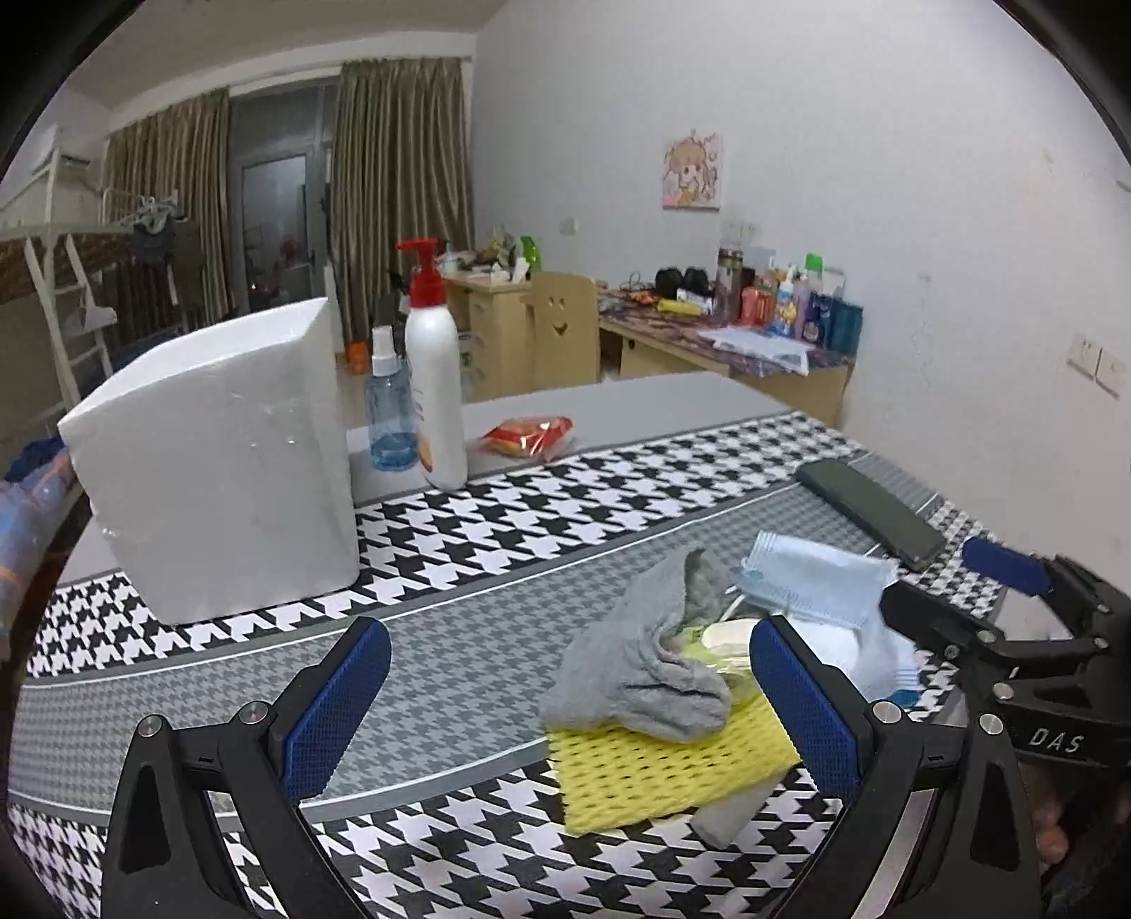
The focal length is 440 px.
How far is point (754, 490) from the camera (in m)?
0.365
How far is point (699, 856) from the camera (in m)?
0.127
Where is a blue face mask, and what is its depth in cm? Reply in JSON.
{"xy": [813, 584], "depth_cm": 21.8}
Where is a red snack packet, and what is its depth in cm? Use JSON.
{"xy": [527, 435], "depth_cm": 39.1}
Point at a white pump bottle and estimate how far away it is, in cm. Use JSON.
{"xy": [435, 382], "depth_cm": 30.0}
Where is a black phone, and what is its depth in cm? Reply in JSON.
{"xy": [874, 513], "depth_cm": 31.6}
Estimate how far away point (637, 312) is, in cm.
109.5
